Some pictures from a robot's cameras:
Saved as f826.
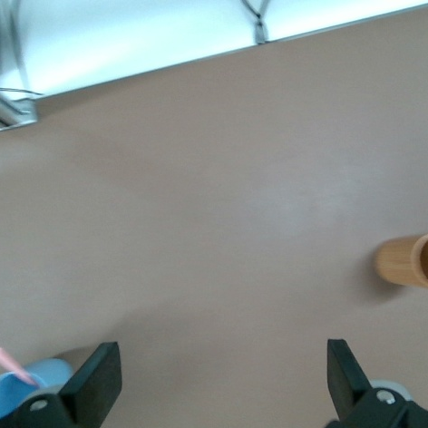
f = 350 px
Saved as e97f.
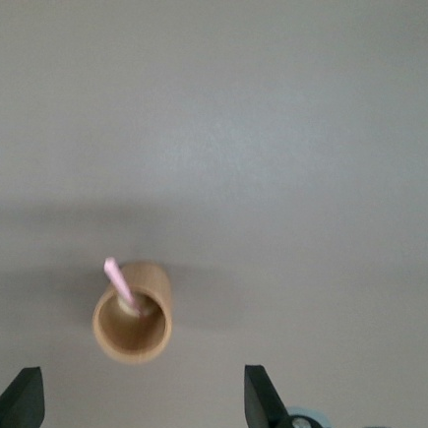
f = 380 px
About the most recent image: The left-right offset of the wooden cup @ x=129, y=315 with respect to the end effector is 38mm left.
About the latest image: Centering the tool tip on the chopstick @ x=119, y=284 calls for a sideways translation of 36mm left.
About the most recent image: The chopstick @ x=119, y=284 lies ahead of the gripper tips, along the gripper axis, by 216mm.
